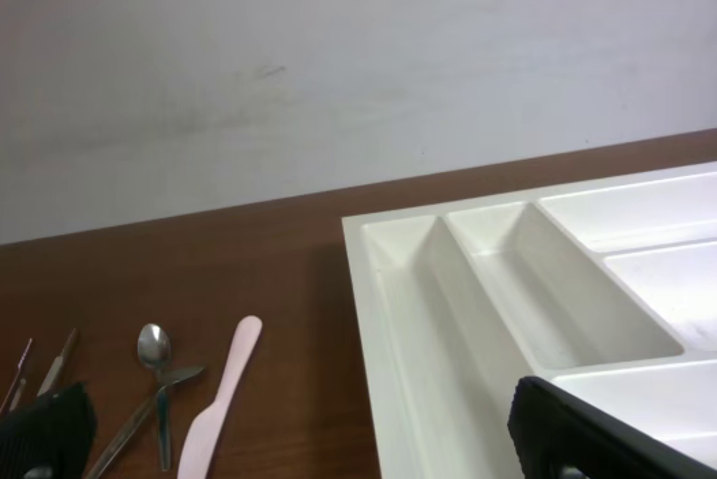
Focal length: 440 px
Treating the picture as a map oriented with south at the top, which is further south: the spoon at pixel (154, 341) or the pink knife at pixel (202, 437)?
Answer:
the spoon
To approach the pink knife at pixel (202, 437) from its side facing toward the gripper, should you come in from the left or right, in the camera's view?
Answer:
right
